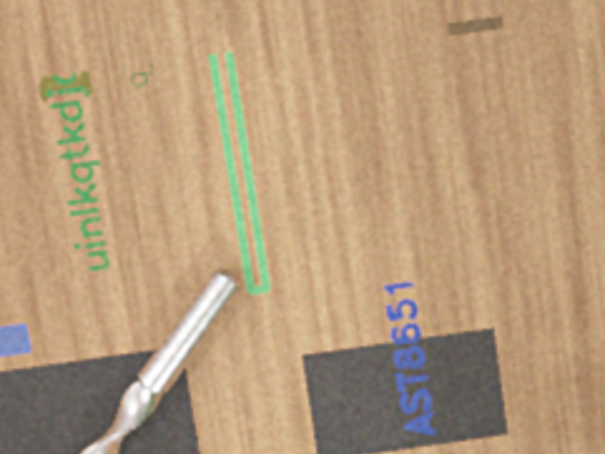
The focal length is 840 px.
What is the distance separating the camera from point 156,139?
0.704ft

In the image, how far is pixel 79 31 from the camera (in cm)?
21.7

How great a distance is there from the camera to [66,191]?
0.218 m

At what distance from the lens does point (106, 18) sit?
0.707 ft

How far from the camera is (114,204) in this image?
0.217 meters

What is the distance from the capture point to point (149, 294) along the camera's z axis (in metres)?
0.216

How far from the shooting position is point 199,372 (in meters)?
0.215
